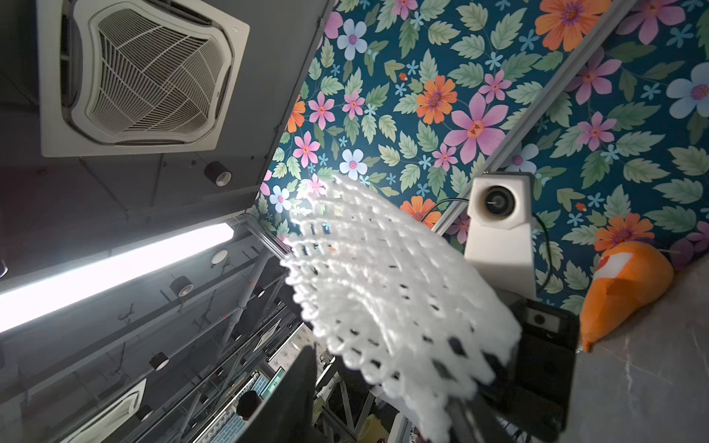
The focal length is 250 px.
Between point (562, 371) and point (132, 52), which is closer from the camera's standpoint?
point (562, 371)

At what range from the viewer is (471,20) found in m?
0.536

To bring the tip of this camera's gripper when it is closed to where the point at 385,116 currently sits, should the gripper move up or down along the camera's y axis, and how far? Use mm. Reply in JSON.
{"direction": "up", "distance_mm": 294}

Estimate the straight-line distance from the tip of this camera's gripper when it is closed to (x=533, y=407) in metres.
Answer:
0.109

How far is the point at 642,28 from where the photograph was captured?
455 mm

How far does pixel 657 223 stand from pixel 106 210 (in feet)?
9.612

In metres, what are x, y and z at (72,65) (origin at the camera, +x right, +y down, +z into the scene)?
(-1.241, -0.590, 1.045)

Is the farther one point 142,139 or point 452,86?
point 142,139

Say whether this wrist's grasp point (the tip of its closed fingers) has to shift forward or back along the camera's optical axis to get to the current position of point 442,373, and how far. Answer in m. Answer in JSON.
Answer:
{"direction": "back", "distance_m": 0.020}

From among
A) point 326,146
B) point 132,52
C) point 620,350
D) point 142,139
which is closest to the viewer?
point 620,350

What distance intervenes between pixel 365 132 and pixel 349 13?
265 millimetres

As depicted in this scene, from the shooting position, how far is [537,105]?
51.0 cm

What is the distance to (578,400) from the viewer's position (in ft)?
1.586

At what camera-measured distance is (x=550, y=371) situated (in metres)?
0.136

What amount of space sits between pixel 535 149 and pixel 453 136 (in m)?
0.179

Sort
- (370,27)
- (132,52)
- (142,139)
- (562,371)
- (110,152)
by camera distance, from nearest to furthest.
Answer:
1. (562,371)
2. (370,27)
3. (132,52)
4. (110,152)
5. (142,139)

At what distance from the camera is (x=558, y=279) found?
61.1cm

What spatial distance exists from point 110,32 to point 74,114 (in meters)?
0.392

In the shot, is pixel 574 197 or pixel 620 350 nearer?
pixel 620 350

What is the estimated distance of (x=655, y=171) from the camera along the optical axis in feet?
1.641

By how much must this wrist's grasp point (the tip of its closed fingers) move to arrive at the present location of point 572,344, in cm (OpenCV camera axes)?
(11.6, 1.8, 4.6)

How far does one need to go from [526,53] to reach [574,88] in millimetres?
119

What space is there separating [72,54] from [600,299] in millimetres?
1918

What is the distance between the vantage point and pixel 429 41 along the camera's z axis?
0.572 meters

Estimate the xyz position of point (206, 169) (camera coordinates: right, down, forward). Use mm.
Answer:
(-1344, -367, 2079)

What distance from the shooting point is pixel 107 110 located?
3.997ft

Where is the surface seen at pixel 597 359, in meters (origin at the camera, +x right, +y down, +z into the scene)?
(0.468, 0.272, 0.502)
